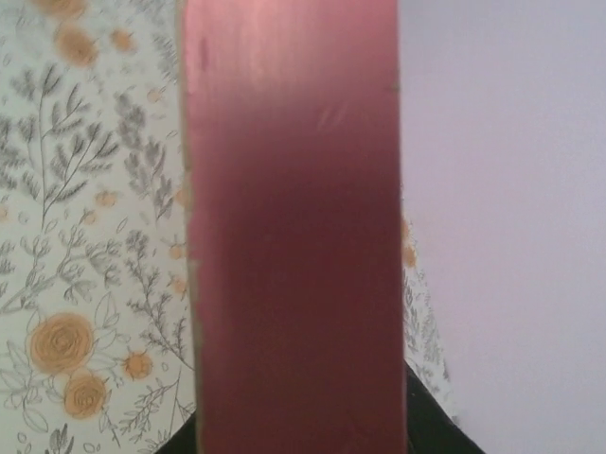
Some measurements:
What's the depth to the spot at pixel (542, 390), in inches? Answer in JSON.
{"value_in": 18.8}

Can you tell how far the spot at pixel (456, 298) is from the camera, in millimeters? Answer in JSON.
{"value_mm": 540}

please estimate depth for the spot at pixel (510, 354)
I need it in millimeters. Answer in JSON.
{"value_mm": 499}

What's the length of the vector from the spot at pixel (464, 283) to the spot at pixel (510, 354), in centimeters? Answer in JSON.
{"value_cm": 10.0}

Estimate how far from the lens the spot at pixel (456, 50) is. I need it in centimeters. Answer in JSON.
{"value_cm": 47.5}

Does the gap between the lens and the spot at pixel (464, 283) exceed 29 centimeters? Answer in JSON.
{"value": true}

